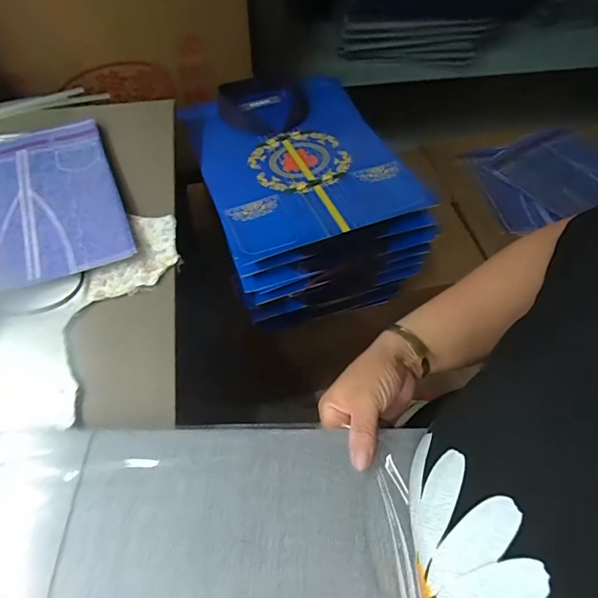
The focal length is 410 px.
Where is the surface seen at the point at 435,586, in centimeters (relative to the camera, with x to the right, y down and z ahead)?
(6.9, 14.6, 20.7)

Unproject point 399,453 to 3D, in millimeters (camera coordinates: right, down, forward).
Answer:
(83, 128, 337)

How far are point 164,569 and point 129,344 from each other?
0.691 ft

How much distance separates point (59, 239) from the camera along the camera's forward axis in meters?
0.46

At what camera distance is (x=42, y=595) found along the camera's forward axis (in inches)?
10.78

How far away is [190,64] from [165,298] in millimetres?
592

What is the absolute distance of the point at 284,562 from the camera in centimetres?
28.8

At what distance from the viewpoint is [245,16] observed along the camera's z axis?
2.560ft

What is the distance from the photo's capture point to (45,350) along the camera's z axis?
405mm

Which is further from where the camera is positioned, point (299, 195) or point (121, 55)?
point (121, 55)

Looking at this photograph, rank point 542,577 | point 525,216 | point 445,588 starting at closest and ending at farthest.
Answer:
point 542,577
point 445,588
point 525,216

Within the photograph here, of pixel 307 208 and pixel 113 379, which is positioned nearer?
pixel 113 379

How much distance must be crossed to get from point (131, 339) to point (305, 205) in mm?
289

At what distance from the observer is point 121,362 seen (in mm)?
405

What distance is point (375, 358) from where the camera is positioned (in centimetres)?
36.6

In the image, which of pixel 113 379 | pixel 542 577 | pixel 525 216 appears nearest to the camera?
pixel 542 577

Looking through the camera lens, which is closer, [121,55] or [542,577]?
[542,577]

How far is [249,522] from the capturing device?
0.992 feet

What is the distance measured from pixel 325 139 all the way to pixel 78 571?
61.5 centimetres

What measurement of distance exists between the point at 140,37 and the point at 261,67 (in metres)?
0.67

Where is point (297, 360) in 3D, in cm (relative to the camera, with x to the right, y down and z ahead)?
(-0.4, 13.6, 90.6)

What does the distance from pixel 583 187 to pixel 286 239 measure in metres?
0.91

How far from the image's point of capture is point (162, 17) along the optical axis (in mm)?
730
